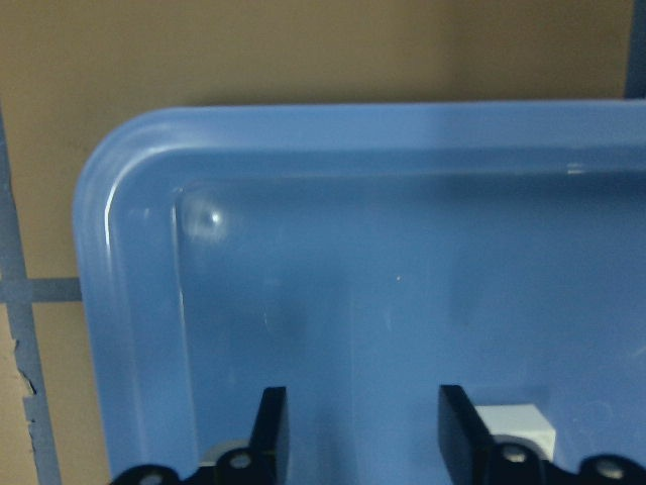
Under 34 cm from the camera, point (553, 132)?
yes

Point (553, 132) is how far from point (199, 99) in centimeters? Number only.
12.3

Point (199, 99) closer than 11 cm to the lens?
no

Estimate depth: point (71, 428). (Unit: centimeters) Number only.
19.8

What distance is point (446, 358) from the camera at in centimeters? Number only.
19.7

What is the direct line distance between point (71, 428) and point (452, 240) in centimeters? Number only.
17.8

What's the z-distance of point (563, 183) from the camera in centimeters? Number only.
18.3

